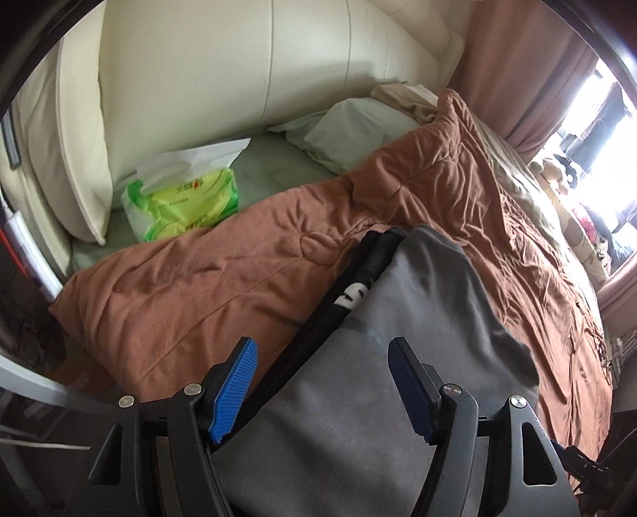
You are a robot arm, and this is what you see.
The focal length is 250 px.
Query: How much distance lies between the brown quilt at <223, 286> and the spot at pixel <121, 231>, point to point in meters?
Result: approx. 0.156 m
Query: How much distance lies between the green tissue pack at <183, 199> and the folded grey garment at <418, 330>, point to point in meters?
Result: approx. 0.283 m
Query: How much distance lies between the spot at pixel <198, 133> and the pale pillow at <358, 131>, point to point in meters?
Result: approx. 0.272 m
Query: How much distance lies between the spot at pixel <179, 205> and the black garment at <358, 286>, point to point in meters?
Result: approx. 0.213 m
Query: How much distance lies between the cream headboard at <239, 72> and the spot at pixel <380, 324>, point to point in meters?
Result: approx. 0.363 m
